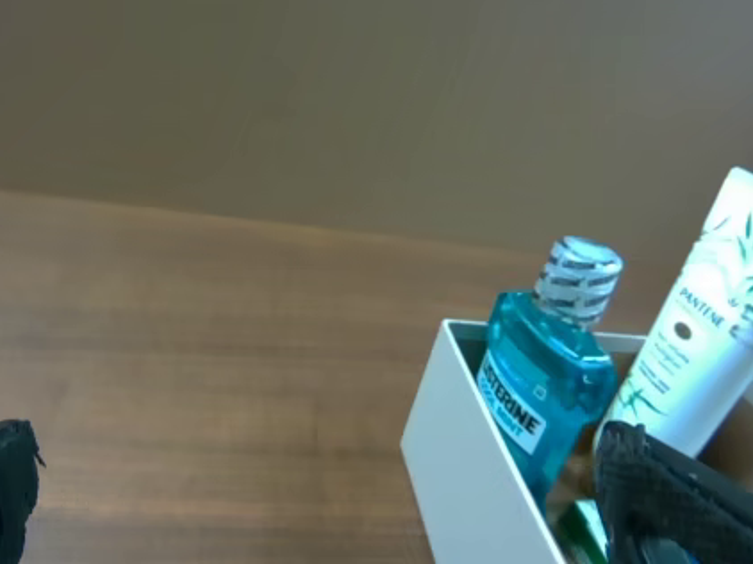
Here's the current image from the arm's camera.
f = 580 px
**For the blue bottle @ (x=545, y=377), what's the left/right correction for the gripper in centimetres? Reply in plain English.**
The sideways correction needed to align the end effector with the blue bottle @ (x=545, y=377) is 10.6 centimetres to the right.

**distance from camera to the blue bottle @ (x=545, y=377) in centimetres? Reply in plain English.**
The distance between the lens and the blue bottle @ (x=545, y=377) is 27.1 centimetres.

